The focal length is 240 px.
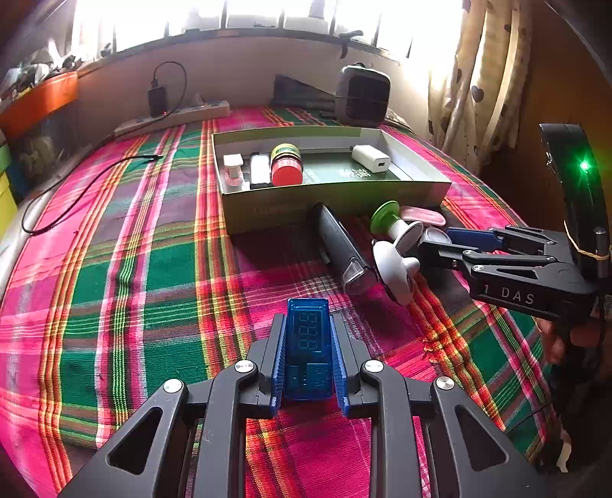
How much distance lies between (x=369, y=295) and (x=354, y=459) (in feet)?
0.33

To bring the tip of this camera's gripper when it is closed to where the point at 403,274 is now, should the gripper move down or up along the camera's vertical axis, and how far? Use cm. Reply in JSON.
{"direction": "up", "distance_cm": 2.7}

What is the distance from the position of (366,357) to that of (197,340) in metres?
0.09

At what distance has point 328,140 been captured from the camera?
0.29m

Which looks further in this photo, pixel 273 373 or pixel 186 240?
pixel 186 240

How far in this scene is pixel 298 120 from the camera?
0.41 m

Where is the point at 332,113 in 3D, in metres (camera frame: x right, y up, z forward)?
(0.064, 0.342, 0.471)

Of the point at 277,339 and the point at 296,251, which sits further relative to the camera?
the point at 296,251

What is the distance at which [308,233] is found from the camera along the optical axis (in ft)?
0.60

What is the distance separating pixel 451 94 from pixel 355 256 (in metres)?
0.67

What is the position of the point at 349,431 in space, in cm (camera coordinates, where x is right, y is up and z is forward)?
(2.1, -8.3, 9.2)

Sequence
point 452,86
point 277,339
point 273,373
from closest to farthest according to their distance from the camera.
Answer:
1. point 273,373
2. point 277,339
3. point 452,86

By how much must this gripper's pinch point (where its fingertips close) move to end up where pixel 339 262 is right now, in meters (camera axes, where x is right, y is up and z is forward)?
(0.020, 0.034, 0.010)

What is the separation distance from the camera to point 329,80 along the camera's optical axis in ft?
1.62

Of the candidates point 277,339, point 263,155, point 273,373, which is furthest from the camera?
point 263,155

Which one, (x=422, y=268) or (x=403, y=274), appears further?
(x=422, y=268)

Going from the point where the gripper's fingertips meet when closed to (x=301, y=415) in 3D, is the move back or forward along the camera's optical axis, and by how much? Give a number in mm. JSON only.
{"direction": "back", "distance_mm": 33}

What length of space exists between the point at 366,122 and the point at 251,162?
32.8 centimetres

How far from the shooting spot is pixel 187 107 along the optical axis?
37.8 cm

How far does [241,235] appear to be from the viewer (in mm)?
172

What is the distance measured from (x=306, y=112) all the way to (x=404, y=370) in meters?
0.54

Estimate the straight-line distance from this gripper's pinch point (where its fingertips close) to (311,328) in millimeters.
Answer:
15

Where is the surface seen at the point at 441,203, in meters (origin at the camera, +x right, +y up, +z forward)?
(0.168, 0.070, 0.250)

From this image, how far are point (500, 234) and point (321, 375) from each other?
0.19 meters

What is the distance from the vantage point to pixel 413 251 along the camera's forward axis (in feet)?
0.60

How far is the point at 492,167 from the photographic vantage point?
0.74 meters

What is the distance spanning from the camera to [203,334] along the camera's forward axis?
0.12m
